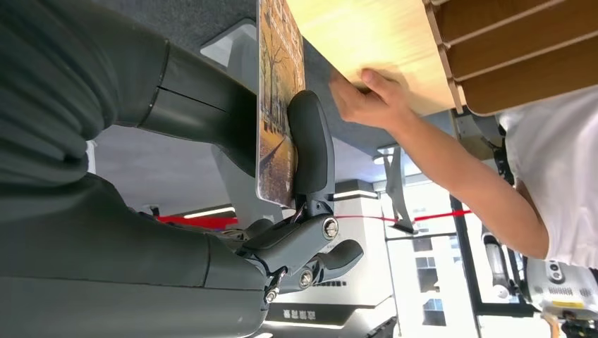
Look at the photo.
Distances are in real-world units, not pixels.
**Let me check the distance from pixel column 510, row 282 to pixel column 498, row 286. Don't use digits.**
seven centimetres

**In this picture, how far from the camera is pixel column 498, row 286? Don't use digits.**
one hundred seventy-three centimetres

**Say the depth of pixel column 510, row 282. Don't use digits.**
one hundred seventy-one centimetres

